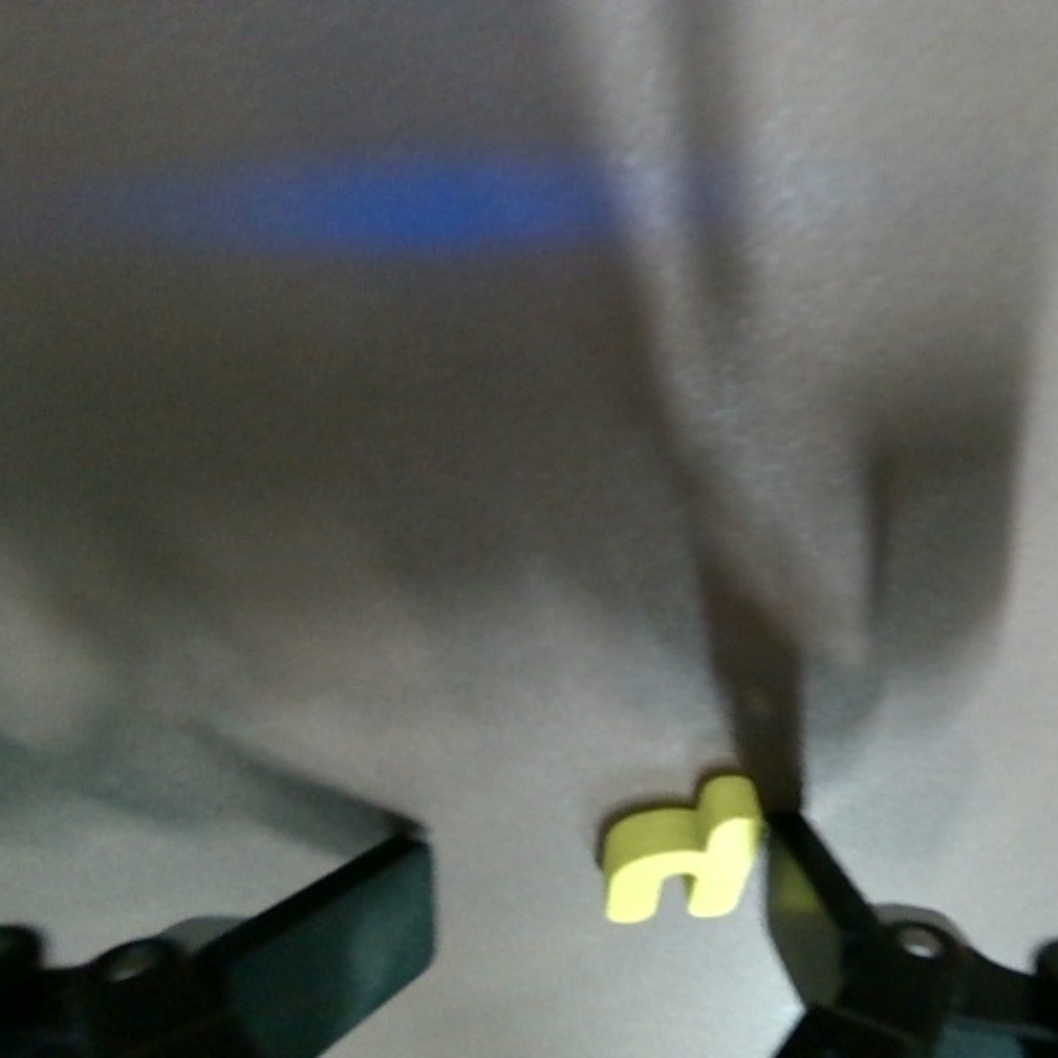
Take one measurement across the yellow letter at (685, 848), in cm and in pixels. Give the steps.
Real size ≈ 2.5 cm
Opposite edges: (604, 855), (758, 843)
Size in pixels = √((758 − 604)² + (855 − 843)²) = 154 px
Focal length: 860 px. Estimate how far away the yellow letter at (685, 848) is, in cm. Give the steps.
Depth = focal length × real size ÷ size in pixels = 860 × 2.5 ÷ 154 = 14.0 cm
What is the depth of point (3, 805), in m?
0.119
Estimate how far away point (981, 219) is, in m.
0.078
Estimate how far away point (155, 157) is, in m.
0.066
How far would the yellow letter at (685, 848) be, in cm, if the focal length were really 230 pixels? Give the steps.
Depth = focal length × real size ÷ size in pixels = 230 × 2.5 ÷ 154 = 3.7 cm
